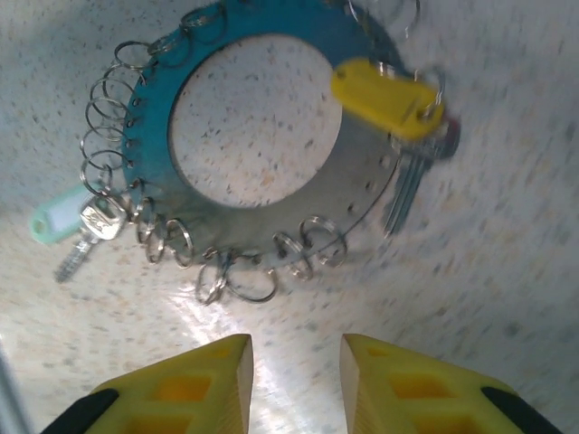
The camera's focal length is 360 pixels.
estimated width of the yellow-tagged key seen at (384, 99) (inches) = 0.9
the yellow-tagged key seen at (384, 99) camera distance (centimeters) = 14.1
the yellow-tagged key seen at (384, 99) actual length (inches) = 1.9
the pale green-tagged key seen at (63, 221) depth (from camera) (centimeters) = 18.5
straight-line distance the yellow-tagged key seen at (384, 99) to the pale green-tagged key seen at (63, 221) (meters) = 0.170
